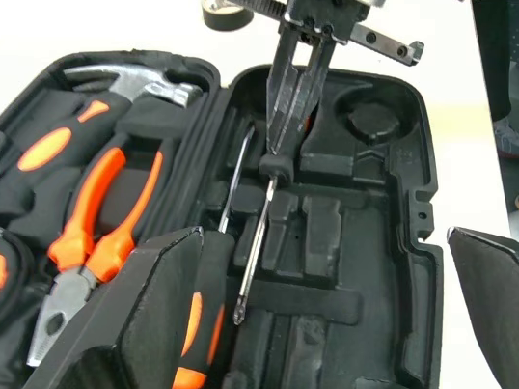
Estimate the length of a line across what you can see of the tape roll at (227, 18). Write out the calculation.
Physical size ≈ 4.2 cm
Opposite edges: (203, 8), (245, 25)
Size in pixels = √((245 − 203)² + (25 − 8)²) = 45 px
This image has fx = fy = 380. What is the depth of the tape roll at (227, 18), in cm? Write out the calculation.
Distance from the camera = focal length × physical size / size in pixels = 380 × 4.2 / 45 = 35.5 cm
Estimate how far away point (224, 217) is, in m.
0.222
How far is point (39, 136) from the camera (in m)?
0.253
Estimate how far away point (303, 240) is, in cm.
21.5
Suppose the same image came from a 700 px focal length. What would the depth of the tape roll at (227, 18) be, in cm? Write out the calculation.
Distance from the camera = focal length × physical size / size in pixels = 700 × 4.2 / 45 = 65.3 cm
